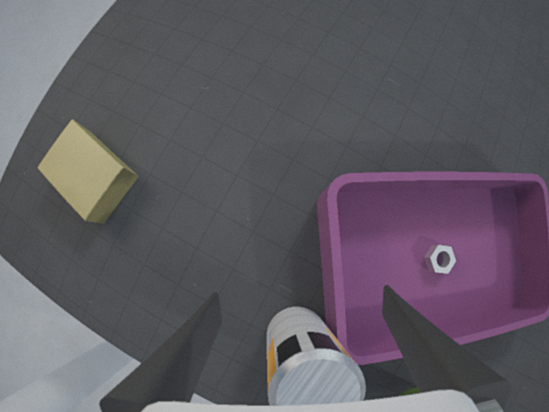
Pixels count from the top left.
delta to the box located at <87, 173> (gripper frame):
Left: 0.185 m, up: 0.065 m, forward: 0.104 m.
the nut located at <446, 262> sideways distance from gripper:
Right: 0.145 m.
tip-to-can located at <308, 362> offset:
Right: 0.004 m, down: 0.030 m, back: 0.007 m.
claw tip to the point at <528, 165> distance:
0.351 m.
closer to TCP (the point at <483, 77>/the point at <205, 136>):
The point at <205, 136>.
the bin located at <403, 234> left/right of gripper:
Right.
